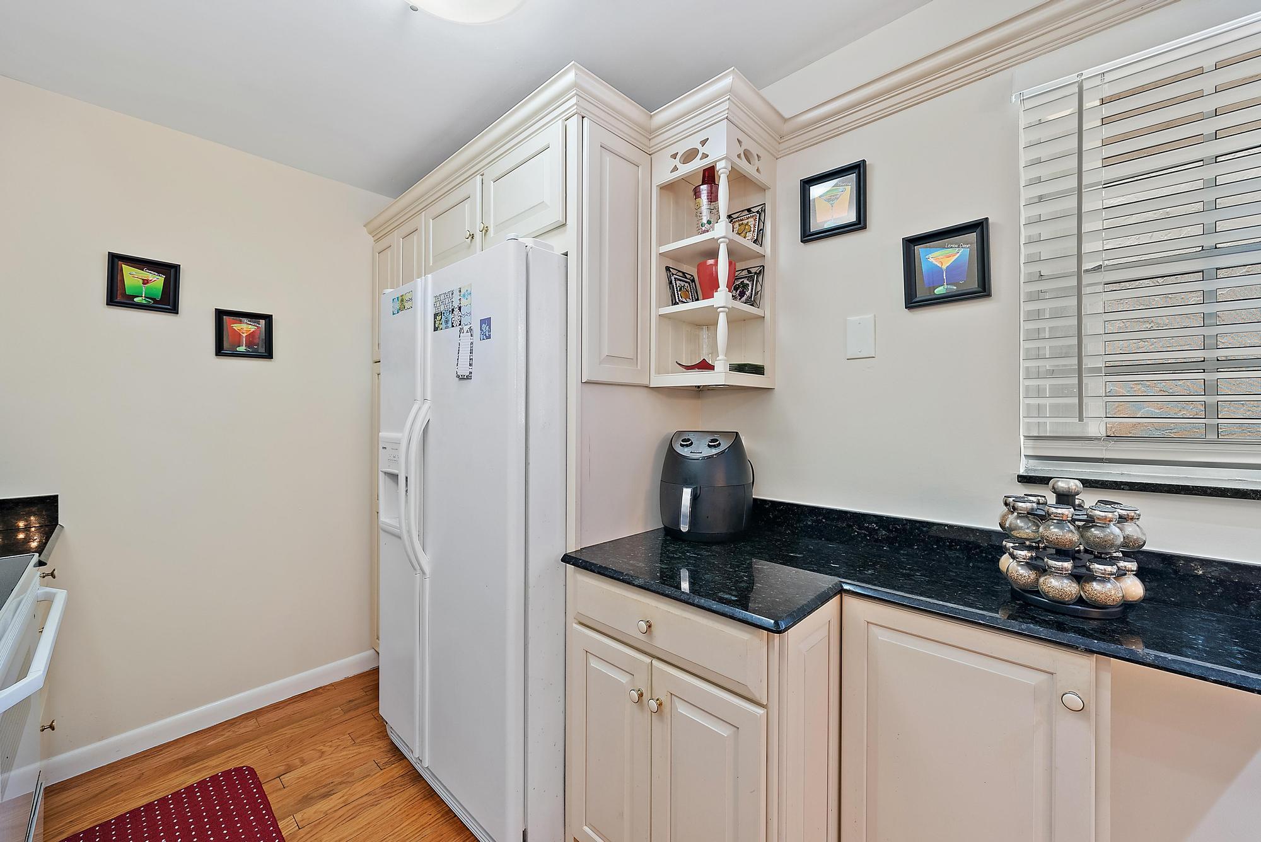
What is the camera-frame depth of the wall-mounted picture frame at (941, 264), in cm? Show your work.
Opposite edges: (987, 218), (907, 308)
True size across the view ≈ 31.3 cm
Size in pixels = √((987 − 907)² + (308 − 218)²) = 120 px
Focal length ≈ 490 px
Distance from the camera = focal length × true size ÷ size in pixels = 490 × 31.3 ÷ 120 = 127.8 cm
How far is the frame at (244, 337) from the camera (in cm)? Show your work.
Opposite edges: (215, 333), (273, 333)
True size across the view ≈ 24.7 cm
Size in pixels = 273 − 215 = 58 px
Distance from the camera = focal length × true size ÷ size in pixels = 490 × 24.7 ÷ 58 = 208.7 cm
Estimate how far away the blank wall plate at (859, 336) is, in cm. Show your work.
Opposite edges: (860, 315), (860, 358)
True size across the view ≈ 12.4 cm
Size in pixels = 358 − 315 = 43 px
Distance from the camera = focal length × true size ÷ size in pixels = 490 × 12.4 ÷ 43 = 141.3 cm
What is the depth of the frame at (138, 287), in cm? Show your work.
Opposite edges: (107, 278), (180, 287)
True size across the view ≈ 28.1 cm
Size in pixels = √((180 − 107)² + (287 − 278)²) = 74 px
Distance from the camera = focal length × true size ÷ size in pixels = 490 × 28.1 ÷ 74 = 186.1 cm
